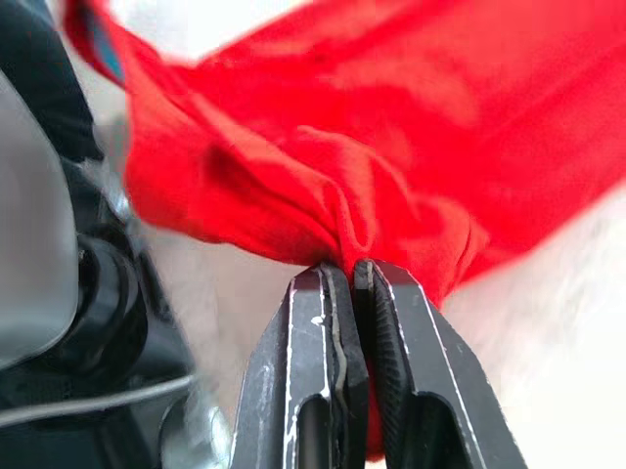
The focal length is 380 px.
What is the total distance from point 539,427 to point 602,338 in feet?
0.142

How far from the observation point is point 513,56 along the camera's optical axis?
0.660ft

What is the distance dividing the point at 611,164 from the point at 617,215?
0.023 meters

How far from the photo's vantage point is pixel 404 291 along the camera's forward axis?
0.072m

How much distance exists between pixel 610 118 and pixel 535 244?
0.249 ft

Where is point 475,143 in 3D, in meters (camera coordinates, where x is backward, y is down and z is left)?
(-0.182, -0.043, -0.078)

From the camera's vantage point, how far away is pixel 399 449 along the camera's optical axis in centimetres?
6.2

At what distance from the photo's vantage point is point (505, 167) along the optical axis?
173 mm

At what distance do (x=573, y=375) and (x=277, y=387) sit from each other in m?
0.141

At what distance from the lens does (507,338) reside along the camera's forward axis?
15.4 centimetres

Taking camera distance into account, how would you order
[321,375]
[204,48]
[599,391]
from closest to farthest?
[321,375] → [599,391] → [204,48]

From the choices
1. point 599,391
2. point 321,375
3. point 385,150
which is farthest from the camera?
point 385,150

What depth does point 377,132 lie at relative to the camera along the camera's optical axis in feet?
0.647

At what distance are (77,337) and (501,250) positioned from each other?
0.261 meters

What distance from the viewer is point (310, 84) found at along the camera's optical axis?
8.68 inches

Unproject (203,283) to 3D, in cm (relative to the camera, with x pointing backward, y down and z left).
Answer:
(-20.1, 2.7, 5.7)

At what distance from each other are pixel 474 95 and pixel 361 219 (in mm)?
136

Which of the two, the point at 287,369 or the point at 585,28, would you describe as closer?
the point at 287,369

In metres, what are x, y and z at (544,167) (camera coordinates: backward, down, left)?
(-0.170, -0.029, -0.104)

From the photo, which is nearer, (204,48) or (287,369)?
(287,369)

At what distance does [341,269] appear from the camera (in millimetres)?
86

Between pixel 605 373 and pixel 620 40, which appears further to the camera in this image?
pixel 620 40

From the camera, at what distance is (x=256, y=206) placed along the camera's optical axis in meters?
0.098
